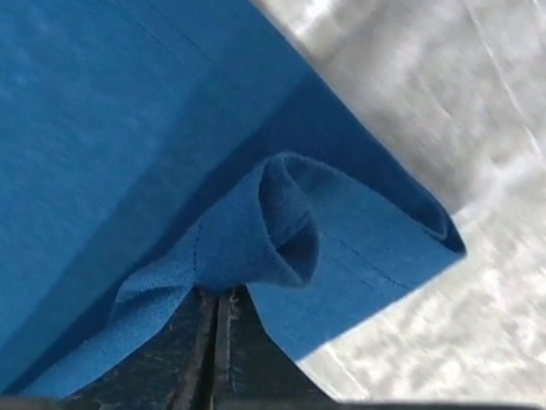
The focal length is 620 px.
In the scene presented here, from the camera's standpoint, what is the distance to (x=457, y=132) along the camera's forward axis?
178 mm

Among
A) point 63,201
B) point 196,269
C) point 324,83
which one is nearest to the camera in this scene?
point 196,269

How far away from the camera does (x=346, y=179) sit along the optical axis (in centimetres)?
17.5

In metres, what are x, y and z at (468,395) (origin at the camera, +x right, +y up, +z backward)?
(0.074, -0.072, -0.233)

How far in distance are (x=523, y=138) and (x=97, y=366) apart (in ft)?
0.517

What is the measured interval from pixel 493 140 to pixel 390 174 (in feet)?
0.100

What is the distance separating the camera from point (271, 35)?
0.165m

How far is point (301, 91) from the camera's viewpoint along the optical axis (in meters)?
0.172

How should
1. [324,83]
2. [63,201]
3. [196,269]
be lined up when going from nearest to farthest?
[196,269]
[324,83]
[63,201]

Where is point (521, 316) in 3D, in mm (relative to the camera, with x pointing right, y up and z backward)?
(84, -38, -212)

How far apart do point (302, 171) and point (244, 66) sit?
0.033 metres

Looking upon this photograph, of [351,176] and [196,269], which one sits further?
[351,176]

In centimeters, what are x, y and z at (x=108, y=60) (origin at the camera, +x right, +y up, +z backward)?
(-4.6, 4.1, -17.2)

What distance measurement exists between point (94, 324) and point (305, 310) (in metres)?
0.079

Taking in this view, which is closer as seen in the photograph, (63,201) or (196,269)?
(196,269)

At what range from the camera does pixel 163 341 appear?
101 millimetres

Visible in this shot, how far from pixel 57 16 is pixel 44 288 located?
9.9 centimetres

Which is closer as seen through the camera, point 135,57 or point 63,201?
point 135,57

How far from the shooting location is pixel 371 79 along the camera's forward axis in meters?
0.171

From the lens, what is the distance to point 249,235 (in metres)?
0.139

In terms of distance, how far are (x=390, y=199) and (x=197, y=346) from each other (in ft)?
0.328

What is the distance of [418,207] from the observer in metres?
0.185

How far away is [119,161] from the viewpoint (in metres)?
0.188
